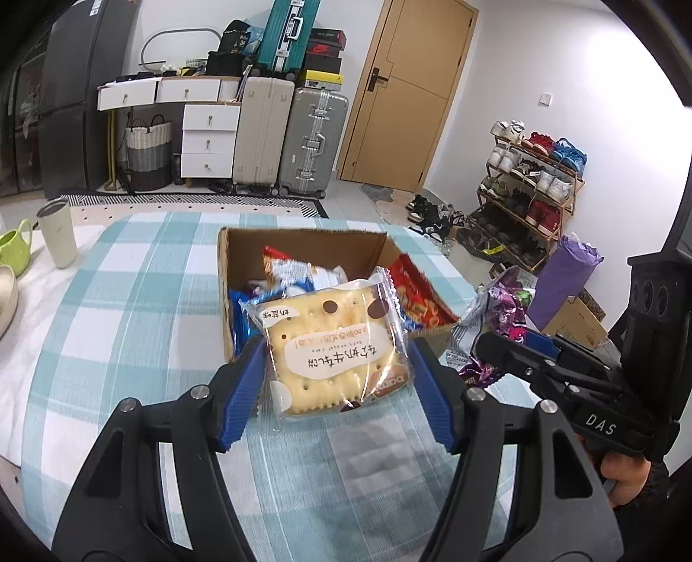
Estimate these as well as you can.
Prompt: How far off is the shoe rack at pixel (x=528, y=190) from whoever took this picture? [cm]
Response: Somewhere near 180.7 cm.

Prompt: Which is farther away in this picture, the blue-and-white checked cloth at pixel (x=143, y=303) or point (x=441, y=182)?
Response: Point (x=441, y=182) is the more distant one.

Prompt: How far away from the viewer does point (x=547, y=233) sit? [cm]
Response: It's 160.7 cm away.

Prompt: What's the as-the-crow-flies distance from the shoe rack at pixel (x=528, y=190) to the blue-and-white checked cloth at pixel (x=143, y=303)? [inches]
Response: It's about 100.7 in.

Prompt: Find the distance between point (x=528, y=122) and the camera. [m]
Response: Its depth is about 1.831 m.

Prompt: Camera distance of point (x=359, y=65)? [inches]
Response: Somewhere near 85.5 in.

